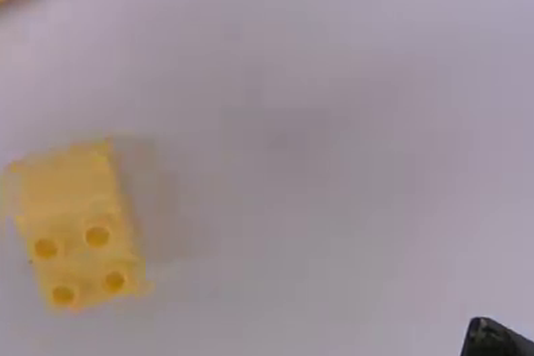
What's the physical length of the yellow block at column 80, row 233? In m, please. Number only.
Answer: 0.050
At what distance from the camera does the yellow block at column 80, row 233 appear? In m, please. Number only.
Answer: 0.160
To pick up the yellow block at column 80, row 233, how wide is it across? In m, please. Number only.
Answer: 0.033
